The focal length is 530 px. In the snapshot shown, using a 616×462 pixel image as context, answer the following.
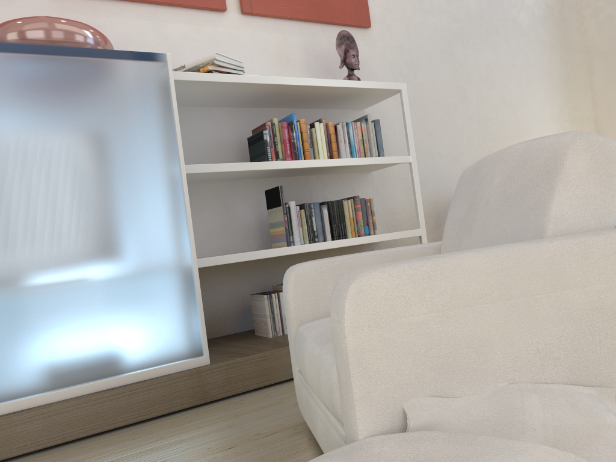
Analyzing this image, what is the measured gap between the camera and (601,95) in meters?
5.13

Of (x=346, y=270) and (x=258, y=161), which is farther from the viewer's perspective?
(x=258, y=161)

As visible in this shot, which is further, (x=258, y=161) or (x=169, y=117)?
(x=258, y=161)

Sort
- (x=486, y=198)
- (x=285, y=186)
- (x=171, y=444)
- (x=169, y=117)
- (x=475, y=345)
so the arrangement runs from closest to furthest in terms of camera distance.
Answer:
(x=475, y=345) → (x=486, y=198) → (x=171, y=444) → (x=169, y=117) → (x=285, y=186)

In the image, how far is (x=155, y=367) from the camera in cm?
224

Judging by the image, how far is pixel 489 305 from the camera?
1.14 m

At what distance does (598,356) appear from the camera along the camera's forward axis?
1181 mm

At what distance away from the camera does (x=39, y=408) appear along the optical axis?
198cm

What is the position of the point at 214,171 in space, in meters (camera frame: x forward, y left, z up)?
(2.68, 0.47, 0.30)

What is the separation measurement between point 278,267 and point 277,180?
551 millimetres

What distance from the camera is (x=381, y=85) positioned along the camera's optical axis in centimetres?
328

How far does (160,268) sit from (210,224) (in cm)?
87

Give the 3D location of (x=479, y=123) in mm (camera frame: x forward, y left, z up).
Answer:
(4368, -1401, 884)

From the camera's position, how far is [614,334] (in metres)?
1.19

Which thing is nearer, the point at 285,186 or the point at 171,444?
the point at 171,444

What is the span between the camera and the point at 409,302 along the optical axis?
3.62ft

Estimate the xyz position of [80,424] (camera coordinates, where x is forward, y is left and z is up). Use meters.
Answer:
(2.05, 0.87, -0.74)

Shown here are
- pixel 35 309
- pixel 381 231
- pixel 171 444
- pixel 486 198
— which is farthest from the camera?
pixel 381 231

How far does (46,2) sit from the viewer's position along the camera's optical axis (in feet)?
9.10

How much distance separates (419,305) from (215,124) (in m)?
2.37

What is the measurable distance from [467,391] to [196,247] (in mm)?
2196

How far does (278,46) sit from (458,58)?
1652 mm

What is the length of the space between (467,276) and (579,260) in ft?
0.89
